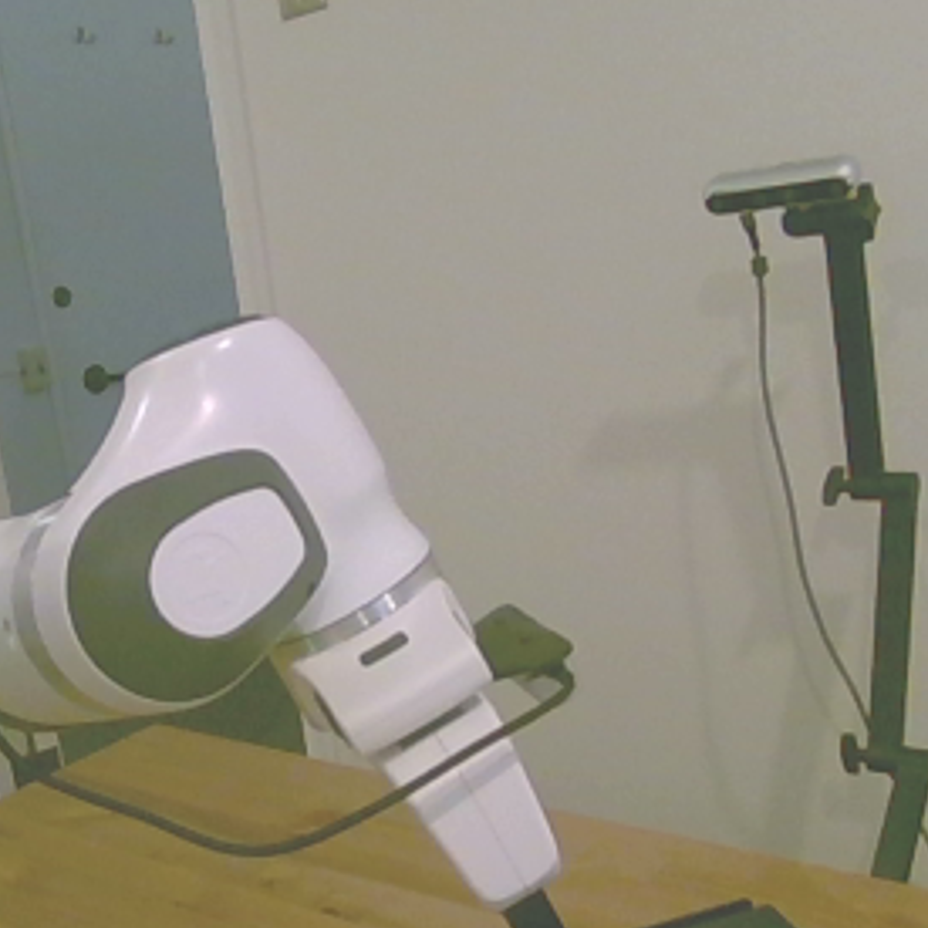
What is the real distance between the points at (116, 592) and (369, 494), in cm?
12.8
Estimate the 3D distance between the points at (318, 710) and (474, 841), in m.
0.092
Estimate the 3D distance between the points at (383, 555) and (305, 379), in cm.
8.0
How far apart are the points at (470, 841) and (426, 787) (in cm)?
2.7
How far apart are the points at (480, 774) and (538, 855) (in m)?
0.040
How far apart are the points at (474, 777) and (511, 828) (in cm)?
2.5
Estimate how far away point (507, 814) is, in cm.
51.6
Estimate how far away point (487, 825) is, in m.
0.516
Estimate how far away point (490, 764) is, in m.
0.516
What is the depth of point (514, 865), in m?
0.518
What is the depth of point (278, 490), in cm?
51.3
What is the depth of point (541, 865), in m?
0.520
